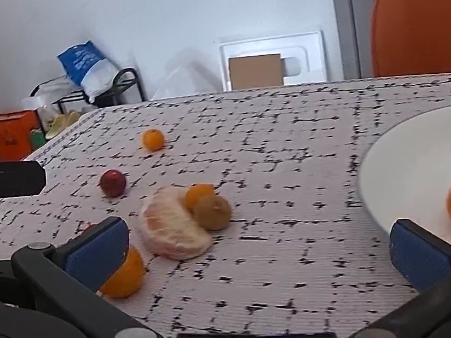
Prompt: The brown kiwi-like fruit — how wide is it in reality? Give it in cm. Round it. Leave out the unit.
Response: 3

Prompt: distance from camera to the peeled citrus segment located at (170, 232)? Give it in cm. Round it. Leave out the unit.
Response: 28

Prompt: I want to know how far the brown kiwi-like fruit located at (213, 212) is from the peeled citrus segment located at (170, 232). Give it in cm. Round it. Leave out the unit.
Response: 3

